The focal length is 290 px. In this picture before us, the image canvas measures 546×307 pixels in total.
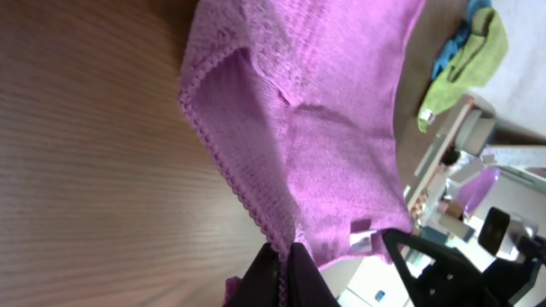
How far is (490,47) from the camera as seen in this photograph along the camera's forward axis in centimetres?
48.8

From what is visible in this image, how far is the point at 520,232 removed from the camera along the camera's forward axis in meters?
0.254

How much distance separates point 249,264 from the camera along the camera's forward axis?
339 millimetres

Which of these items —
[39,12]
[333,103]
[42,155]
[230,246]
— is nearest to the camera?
[39,12]

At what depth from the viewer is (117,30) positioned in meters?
0.128

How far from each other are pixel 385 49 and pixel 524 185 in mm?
2916

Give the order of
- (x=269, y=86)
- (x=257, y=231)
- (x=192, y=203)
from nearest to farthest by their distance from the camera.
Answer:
(x=269, y=86) → (x=192, y=203) → (x=257, y=231)

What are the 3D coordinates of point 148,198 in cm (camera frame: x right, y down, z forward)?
(-7.8, 2.8, 18.4)

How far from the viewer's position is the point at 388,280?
3244mm

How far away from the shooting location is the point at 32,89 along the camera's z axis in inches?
4.56

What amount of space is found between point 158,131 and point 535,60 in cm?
91.8

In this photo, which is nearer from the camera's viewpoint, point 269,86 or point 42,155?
point 42,155

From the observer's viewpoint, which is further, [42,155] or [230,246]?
[230,246]

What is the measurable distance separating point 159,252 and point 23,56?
0.152m

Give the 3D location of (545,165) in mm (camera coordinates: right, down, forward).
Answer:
(1363, 59, 1411)

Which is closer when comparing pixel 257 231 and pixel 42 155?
pixel 42 155

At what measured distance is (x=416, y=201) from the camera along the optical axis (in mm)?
1184

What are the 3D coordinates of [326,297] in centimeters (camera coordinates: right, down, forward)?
(1.1, 3.0, 6.0)

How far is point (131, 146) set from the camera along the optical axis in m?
0.159

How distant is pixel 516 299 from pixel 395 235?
101 mm

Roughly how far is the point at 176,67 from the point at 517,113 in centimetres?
131.1

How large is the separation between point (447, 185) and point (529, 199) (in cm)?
165.1

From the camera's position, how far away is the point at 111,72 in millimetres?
134
